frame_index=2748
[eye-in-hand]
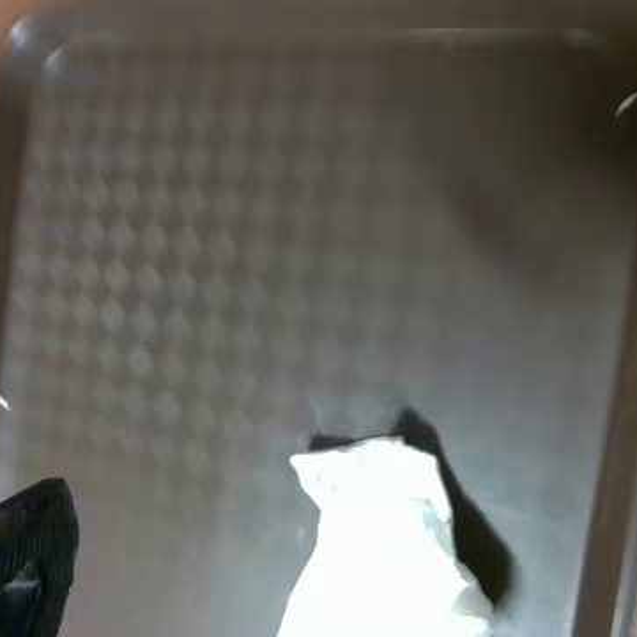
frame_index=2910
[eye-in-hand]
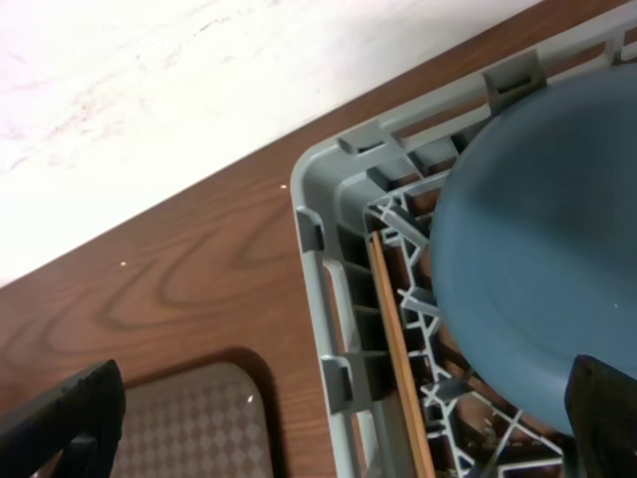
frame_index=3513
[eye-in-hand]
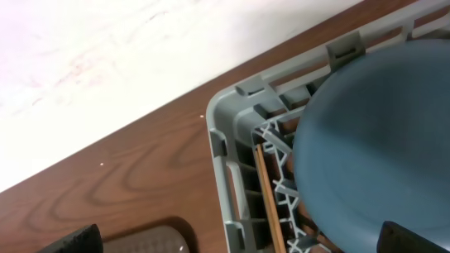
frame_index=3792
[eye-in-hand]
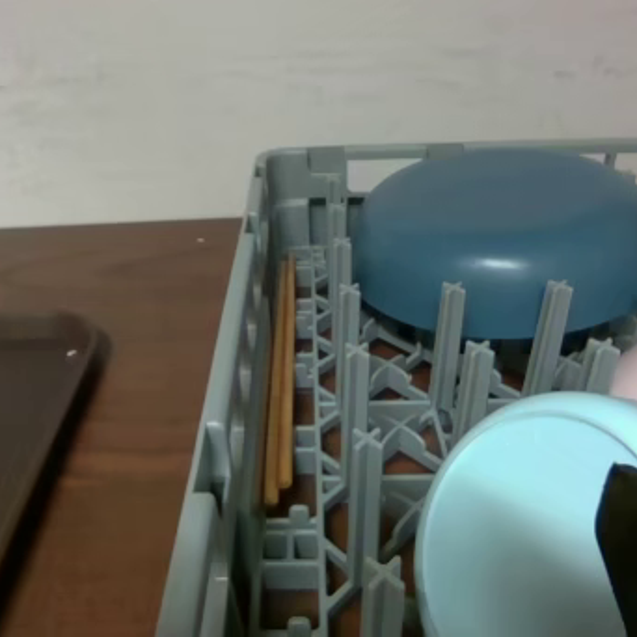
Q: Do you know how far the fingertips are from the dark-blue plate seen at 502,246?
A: Close to 271 millimetres.
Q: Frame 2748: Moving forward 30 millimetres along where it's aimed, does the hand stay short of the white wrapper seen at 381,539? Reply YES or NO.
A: YES.
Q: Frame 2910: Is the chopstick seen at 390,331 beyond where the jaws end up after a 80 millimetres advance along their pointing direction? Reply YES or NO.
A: YES.
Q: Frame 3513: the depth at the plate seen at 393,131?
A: The camera is 200 millimetres from the plate seen at 393,131.
